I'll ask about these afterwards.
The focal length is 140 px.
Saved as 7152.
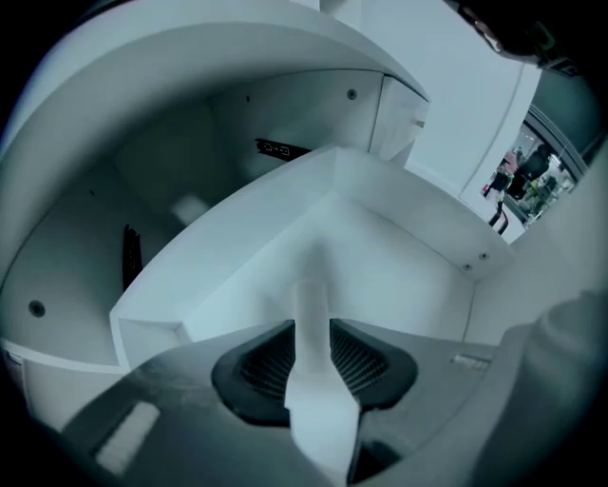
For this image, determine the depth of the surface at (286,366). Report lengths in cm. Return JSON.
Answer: {"estimate_cm": 9.3}
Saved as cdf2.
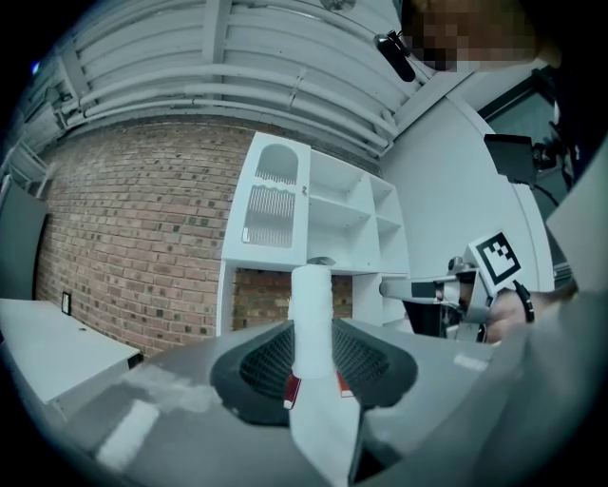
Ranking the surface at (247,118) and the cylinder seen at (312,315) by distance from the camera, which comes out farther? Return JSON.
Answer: {"estimate": "surface at (247,118)"}
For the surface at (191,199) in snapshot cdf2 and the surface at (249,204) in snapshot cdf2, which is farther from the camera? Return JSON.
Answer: {"estimate": "surface at (191,199) in snapshot cdf2"}
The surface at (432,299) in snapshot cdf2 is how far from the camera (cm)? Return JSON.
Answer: {"estimate_cm": 13.7}
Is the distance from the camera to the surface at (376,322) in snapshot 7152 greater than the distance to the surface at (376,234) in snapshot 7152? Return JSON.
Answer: {"estimate": false}
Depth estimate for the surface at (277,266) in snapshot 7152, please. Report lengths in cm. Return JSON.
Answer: {"estimate_cm": 22.8}
